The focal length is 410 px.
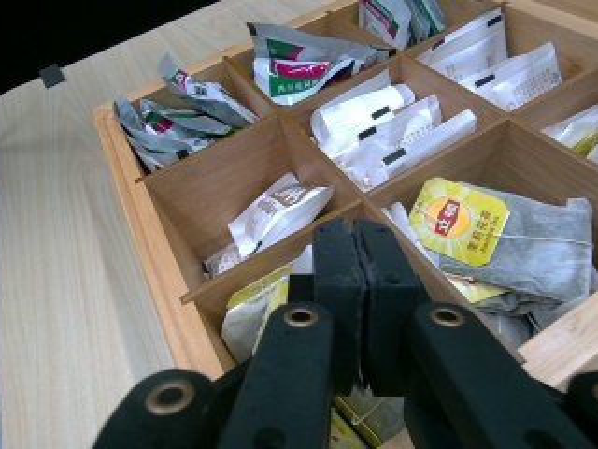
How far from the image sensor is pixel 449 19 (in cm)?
24.5

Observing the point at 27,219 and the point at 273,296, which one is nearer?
the point at 273,296

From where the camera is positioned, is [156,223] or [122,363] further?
[122,363]

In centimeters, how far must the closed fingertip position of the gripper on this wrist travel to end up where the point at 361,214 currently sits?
3.7

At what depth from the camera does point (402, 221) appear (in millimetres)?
143

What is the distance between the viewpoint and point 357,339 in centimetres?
7.9

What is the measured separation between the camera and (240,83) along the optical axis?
0.726 feet

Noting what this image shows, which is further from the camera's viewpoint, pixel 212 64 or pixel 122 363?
pixel 212 64

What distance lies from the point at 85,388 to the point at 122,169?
111 millimetres

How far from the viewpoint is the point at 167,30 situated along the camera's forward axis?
17.96 inches

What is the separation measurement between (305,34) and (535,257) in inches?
6.01

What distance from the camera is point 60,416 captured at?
0.198m

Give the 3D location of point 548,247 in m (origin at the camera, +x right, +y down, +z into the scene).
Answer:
(0.085, 0.008, 0.135)

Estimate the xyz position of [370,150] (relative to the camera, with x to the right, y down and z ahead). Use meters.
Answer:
(0.030, -0.031, 0.168)

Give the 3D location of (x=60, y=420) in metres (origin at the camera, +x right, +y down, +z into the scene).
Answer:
(-0.114, 0.094, 0.197)

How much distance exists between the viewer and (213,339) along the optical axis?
0.426 ft

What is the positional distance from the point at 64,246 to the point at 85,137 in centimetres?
12.2

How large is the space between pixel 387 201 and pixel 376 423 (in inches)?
2.96

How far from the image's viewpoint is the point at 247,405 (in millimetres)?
52

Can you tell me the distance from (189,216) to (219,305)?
0.240ft

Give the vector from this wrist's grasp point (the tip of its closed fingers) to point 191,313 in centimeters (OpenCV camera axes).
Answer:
(-4.7, 2.2, 1.9)

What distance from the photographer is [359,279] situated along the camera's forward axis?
7.9 cm

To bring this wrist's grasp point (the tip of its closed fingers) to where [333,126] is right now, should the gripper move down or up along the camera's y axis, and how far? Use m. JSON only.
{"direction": "up", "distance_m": 0.053}

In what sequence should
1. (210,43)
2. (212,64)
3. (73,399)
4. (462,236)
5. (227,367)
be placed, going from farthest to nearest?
1. (210,43)
2. (212,64)
3. (73,399)
4. (462,236)
5. (227,367)

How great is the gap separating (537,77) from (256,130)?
13.9 cm

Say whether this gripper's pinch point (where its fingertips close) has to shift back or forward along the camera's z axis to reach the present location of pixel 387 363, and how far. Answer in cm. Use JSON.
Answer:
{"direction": "back", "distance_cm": 3.4}

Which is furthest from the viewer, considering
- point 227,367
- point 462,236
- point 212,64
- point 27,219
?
point 27,219
